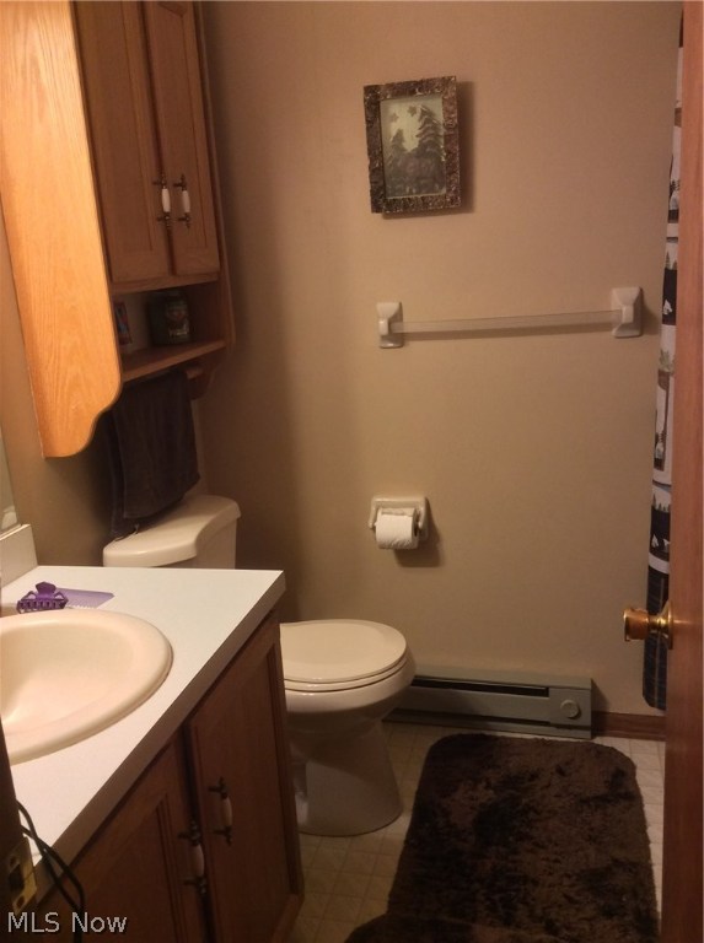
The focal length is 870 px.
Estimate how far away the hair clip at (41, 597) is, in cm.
162.1
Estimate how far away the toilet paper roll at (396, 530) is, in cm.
246.4
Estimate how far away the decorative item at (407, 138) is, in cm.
223.5
